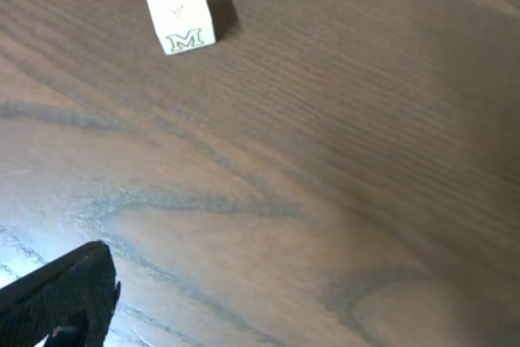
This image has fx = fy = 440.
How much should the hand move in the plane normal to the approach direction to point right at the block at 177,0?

left: 3.1 in / up: 1.1 in

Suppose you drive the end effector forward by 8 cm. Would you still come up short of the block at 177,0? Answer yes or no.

yes

